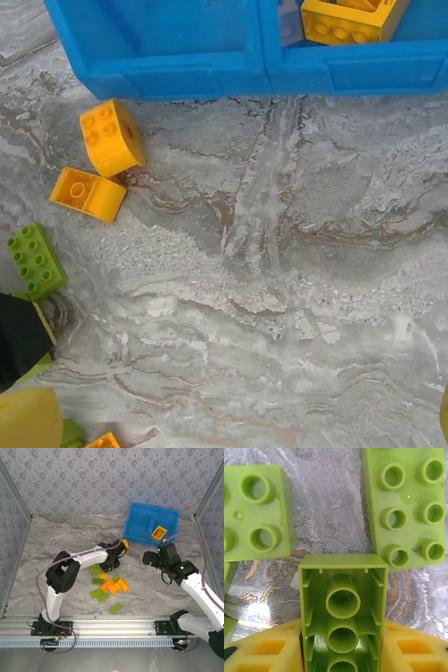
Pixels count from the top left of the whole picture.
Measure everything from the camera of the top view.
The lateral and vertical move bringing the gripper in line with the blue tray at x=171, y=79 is 2 inches to the left and 2 inches up.
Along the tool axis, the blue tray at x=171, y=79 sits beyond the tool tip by 10 inches.
